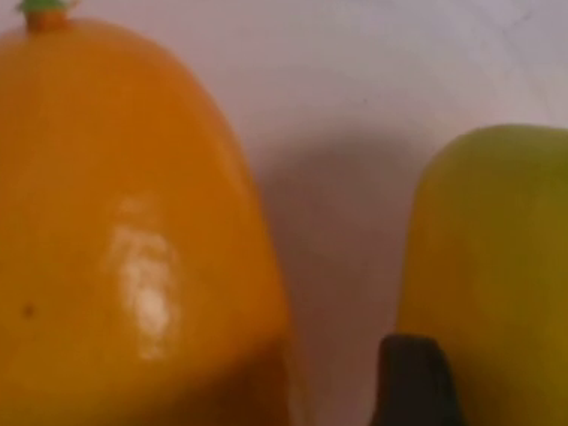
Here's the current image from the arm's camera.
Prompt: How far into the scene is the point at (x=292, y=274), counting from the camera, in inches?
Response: It's about 6.5 in away.

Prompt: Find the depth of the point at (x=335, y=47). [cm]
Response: It's roughly 15.8 cm from the lens.

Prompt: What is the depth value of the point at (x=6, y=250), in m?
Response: I'd say 0.096 m.

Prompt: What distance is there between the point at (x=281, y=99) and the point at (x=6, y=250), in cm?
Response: Around 7.3 cm.

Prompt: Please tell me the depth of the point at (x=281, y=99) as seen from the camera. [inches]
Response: The depth is 6.2 in.

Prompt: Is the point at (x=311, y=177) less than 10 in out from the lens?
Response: yes

